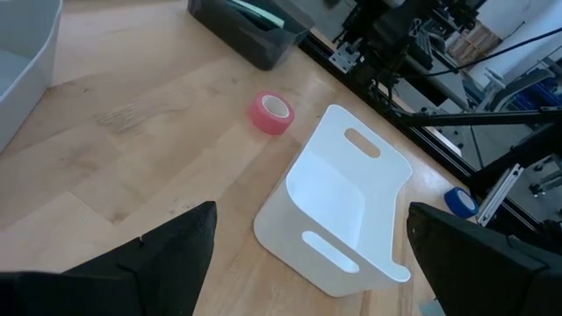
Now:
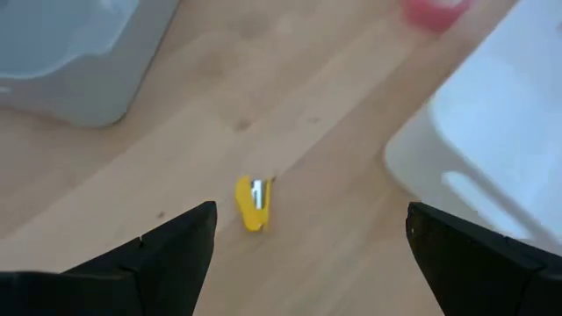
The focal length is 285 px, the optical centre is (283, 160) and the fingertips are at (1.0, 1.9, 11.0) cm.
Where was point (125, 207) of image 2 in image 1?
out of view
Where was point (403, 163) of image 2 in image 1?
[269, 232]
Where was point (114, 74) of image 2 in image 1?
out of view
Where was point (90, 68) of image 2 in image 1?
out of view
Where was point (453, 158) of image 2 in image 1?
[305, 220]
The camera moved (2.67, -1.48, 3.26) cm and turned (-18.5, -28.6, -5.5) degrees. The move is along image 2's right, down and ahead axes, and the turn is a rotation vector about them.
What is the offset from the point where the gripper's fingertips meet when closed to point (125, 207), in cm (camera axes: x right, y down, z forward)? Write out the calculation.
In image 1: out of view, so can't triangulate
Depth ≈ 20.0 cm
Right of the camera = (x − centre x) × depth / focal length = (125 − 283) × 20.0 / 285 = -11.1 cm
Down from the camera = (y − centre y) × depth / focal length = (207 − 160) × 20.0 / 285 = 3.3 cm
Offset = (right, down, depth) − fingertips = (-11.1, 3.3, 20.0) − (1.0, 1.9, 11.0) = (-12.1, 1.4, 9.0) cm
Between the fingers? no
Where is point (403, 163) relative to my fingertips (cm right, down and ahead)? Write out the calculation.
In image 1: (269, 232)
Lens distortion: small
Corrected for the turn = (269, 232) rotated by (18.5, 28.6, 5.5) degrees = (417, 145)
Parallax in y = 145 − 163 = -18 px
Pixels from centre = 145 − 160 = -15 px
Depth = (focal length × move down − pixels from centre × move ahead) / parallax = (285 × (-1.48) − (-15) × 3.26) / (-18) = (-421.8 − (-48.9)) / (-18) = -372.9 / (-18) = 20.7 cm
Right of the camera = (x − centre x) × depth / focal length = (403 − 283) × 20.7 / 285 = 8.7 cm
Down from the camera = (y − centre y) × depth / focal length = (163 − 160) × 20.7 / 285 = 0.2 cm
Offset = (right, down, depth) − fingertips = (8.7, 0.2, 20.7) − (1.0, 1.9, 11.0) = (7.7, -1.7, 9.7) cm
Between the fingers? no
